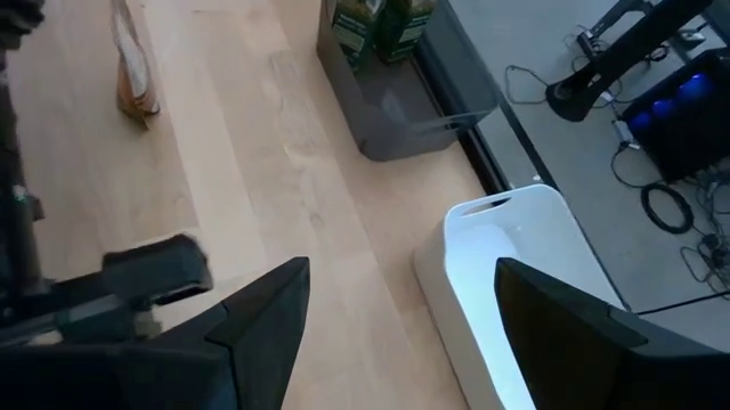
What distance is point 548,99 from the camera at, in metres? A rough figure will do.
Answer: 1.96 metres.
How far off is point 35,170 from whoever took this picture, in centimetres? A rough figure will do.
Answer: 29 centimetres.
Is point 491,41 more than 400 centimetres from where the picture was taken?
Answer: Nope.
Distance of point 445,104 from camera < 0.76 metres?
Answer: Yep.
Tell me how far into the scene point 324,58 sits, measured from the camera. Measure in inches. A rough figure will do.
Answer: 16 inches.
